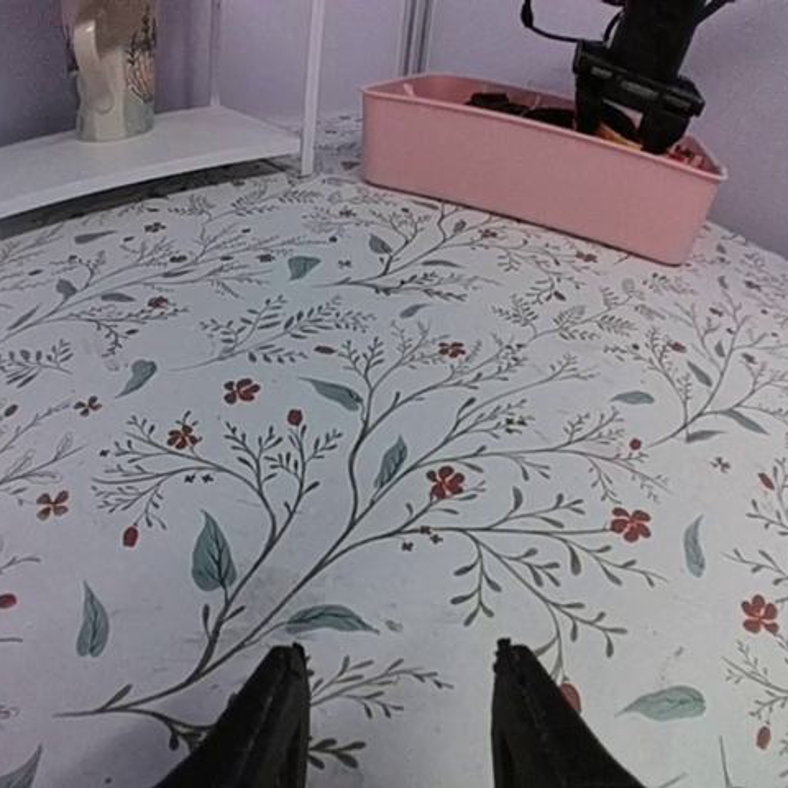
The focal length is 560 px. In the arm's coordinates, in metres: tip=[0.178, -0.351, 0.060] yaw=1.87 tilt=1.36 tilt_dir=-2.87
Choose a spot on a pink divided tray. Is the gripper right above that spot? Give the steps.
Pink divided tray: pixel (570, 181)
Going straight down, the gripper lands at: (374, 748)
Offset right in the image ~ 0.132 m
Offset up in the image ~ 0.365 m
Image right, in the arm's axes = (cos(yaw), sin(yaw)) = (cos(1.87), sin(1.87)) = (-0.295, 0.956)
Image up, in the arm's axes = (-sin(yaw), cos(yaw)) = (-0.956, -0.295)
Move = offset right * image right + offset up * image up = 0.132 * (-0.295, 0.956) + 0.365 * (-0.956, -0.295) = (-0.388, 0.019) m
Goal = tip + move = (0.178, -0.351) + (-0.388, 0.019) = (-0.210, -0.332) m
Length of the move = sqrt((-0.388)**2 + 0.019**2) = 0.388 m
Lined up (within 0.02 m)? 0.388 >= 0.02, so no
